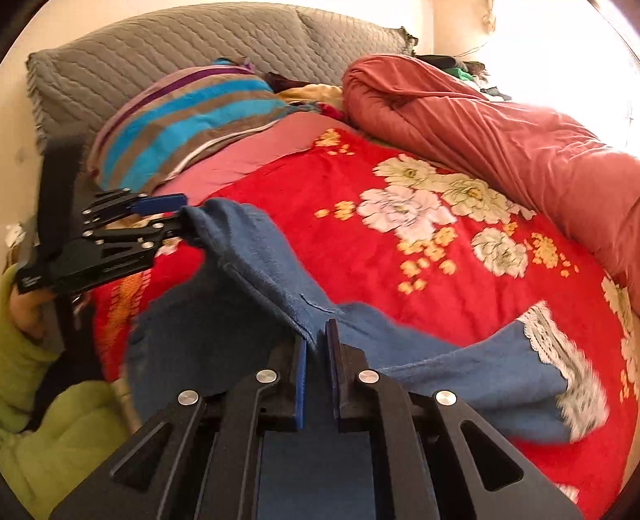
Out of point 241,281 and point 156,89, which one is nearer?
point 241,281

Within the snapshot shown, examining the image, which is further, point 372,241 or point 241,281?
point 372,241

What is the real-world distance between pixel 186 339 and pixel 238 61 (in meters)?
0.88

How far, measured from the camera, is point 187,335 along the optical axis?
20.0 centimetres

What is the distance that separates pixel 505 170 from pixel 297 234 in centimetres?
46.0

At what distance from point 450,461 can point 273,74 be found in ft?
3.46

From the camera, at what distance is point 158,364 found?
183 millimetres

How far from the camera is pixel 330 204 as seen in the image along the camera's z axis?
0.40 meters

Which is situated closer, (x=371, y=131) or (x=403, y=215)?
(x=403, y=215)

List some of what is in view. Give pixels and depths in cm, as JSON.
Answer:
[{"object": "red blanket", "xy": [360, 250], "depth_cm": 32.1}, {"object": "pants", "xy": [253, 258], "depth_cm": 15.4}]

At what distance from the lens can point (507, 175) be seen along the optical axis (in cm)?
40.4

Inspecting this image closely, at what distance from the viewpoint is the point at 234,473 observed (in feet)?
0.12

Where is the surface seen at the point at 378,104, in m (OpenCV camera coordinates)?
(0.174, -0.459, 0.626)

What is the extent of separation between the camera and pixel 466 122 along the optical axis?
454 millimetres

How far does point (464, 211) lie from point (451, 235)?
96 millimetres

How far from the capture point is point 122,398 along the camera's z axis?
0.534 feet

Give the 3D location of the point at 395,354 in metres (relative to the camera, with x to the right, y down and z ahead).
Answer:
(0.049, 0.060, 0.149)

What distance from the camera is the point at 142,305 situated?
24.0cm
